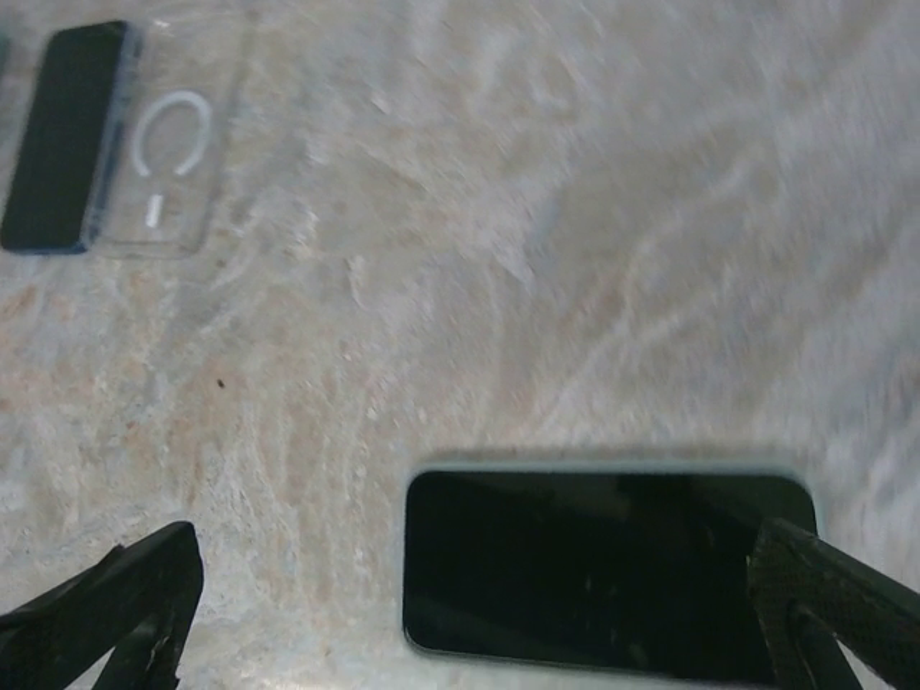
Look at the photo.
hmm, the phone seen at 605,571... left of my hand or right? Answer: right
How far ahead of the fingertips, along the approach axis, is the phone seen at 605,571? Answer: around 7.4 centimeters
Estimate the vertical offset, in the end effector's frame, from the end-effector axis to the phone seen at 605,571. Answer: 8.6 centimeters down
